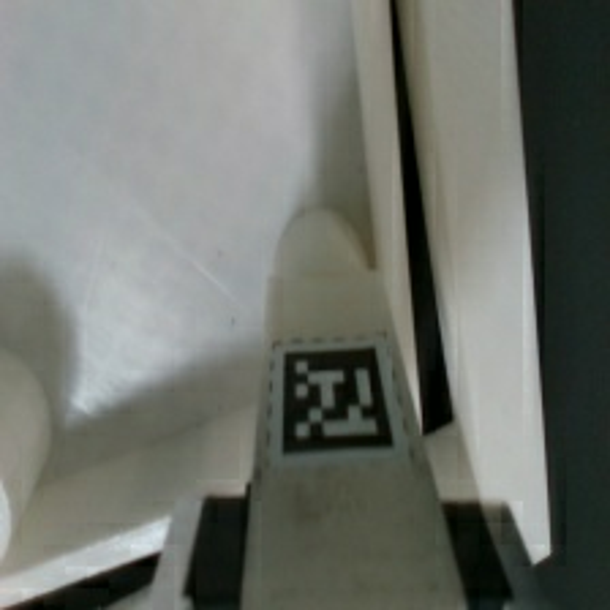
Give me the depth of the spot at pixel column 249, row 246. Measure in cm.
13.8 centimetres.

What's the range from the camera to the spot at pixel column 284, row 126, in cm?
12.9 centimetres.

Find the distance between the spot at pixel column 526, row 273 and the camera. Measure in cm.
11.8 centimetres.

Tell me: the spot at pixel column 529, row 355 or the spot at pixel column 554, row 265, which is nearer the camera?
The spot at pixel column 529, row 355.

